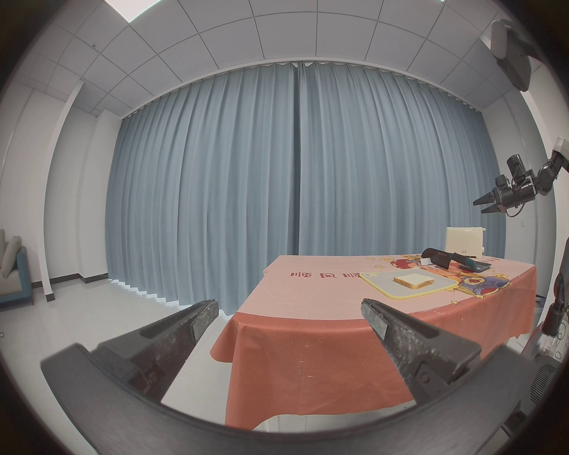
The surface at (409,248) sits 116.3 centimetres from the camera.
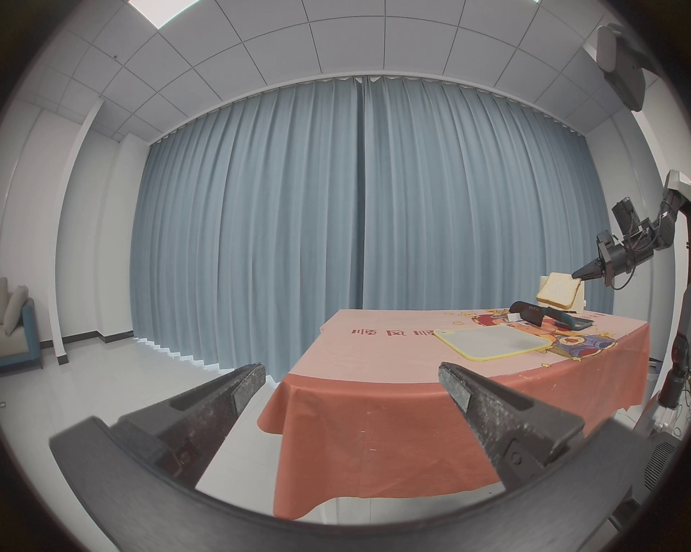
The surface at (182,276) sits 147.2 centimetres from the camera.
